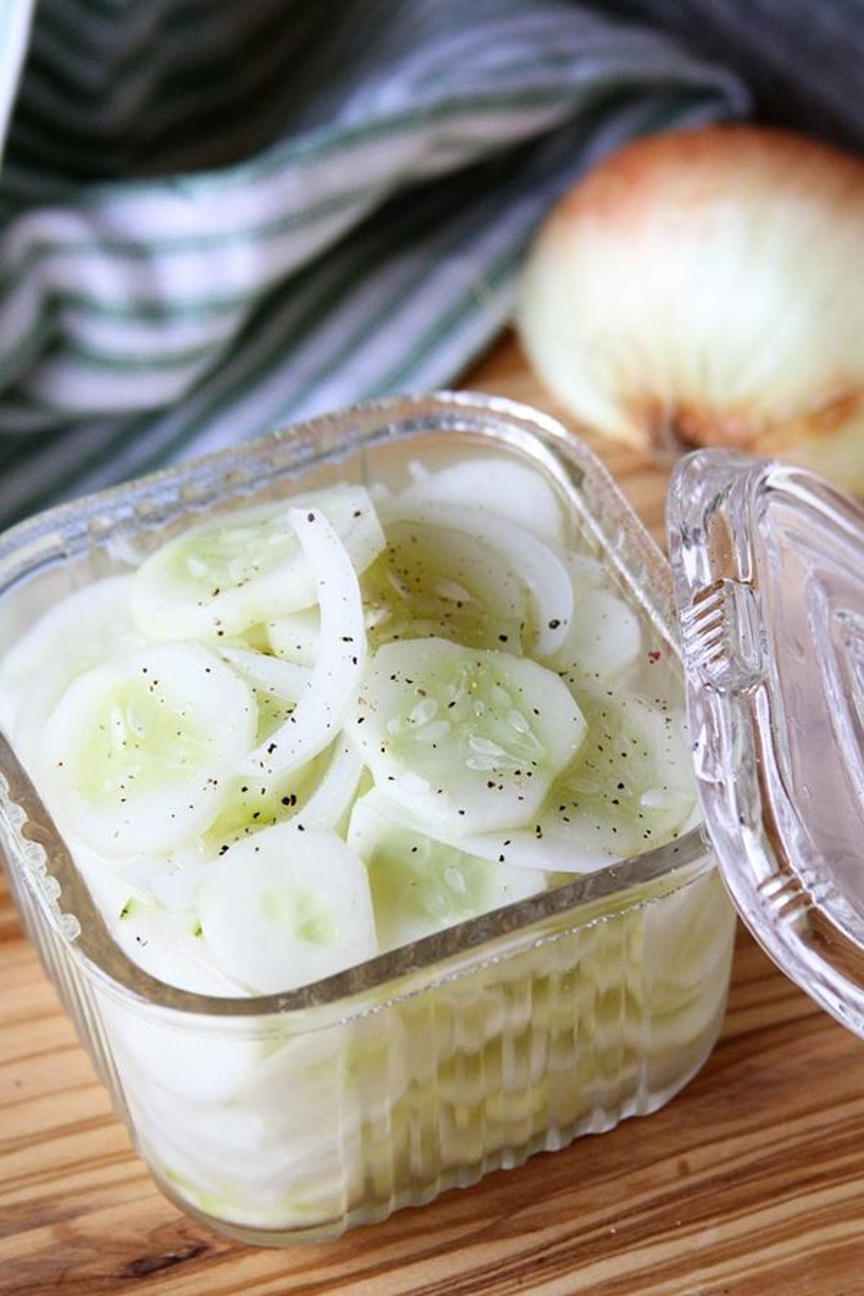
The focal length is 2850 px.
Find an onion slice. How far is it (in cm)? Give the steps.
Position in the image: (331, 653)
Edges: (297, 768), (323, 514)
Span in the image = sqrt((323 - 297)^2 + (768 - 514)^2) = 255 px
Actual span ≈ 4.6 cm
Depth = focal length * actual span / span in the image = 2850 * 4.6 / 255 = 51.4 cm
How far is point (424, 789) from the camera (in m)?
0.498
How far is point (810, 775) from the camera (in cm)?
52.1
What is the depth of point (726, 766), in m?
0.495
